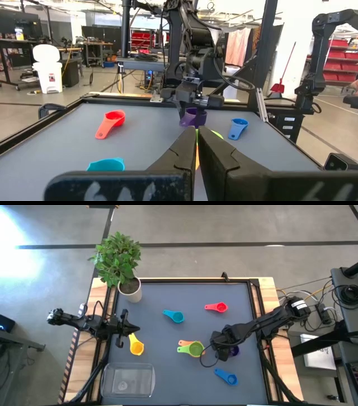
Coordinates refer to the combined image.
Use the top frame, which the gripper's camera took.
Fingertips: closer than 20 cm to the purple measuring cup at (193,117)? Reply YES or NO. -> NO
